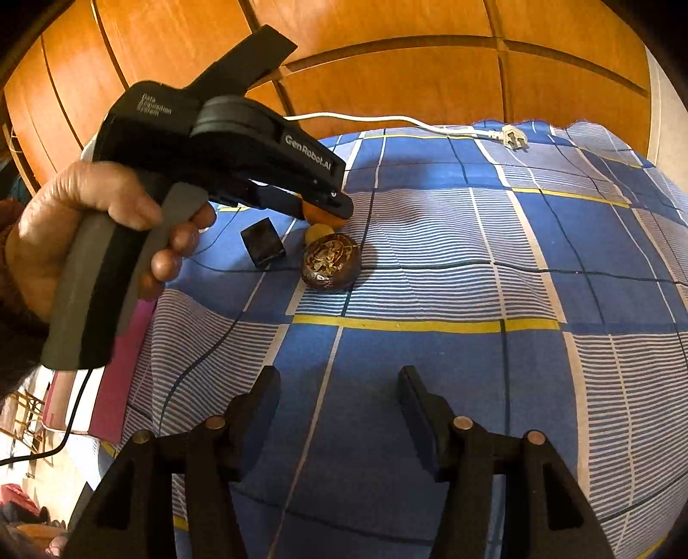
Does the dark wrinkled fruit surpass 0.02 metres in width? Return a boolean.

true

